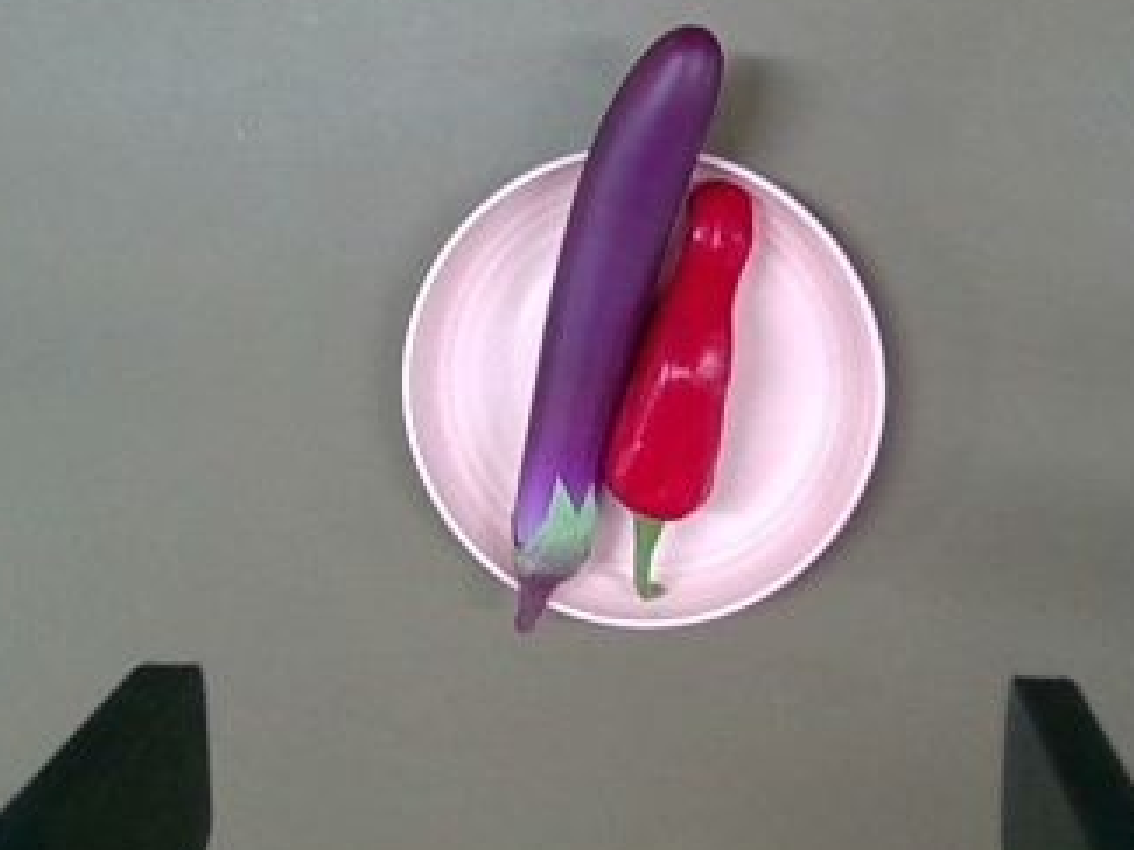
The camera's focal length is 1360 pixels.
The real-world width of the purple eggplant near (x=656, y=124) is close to 3.7 centimetres.
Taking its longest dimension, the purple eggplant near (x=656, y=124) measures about 23.8 centimetres.
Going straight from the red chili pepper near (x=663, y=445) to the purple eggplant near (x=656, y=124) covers 12.4 centimetres.
